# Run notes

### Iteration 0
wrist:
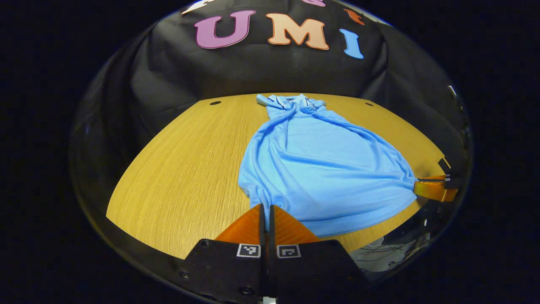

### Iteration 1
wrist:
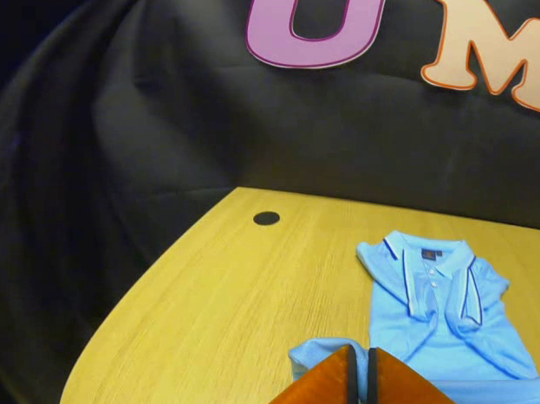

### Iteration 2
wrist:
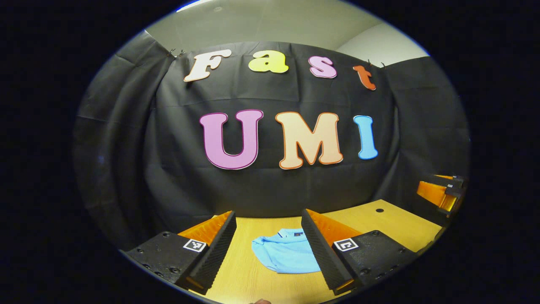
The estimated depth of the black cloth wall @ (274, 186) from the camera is 61.9 centimetres.
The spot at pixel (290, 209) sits 63.8 centimetres from the camera.
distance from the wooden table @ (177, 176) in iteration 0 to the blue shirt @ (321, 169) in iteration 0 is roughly 23.4 centimetres
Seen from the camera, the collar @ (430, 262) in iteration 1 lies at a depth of 36.8 centimetres.
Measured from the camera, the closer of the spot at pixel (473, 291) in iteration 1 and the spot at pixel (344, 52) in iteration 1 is the spot at pixel (473, 291) in iteration 1.
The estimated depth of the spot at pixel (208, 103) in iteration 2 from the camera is 60.1 centimetres.
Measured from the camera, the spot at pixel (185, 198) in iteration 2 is 58.6 centimetres away.
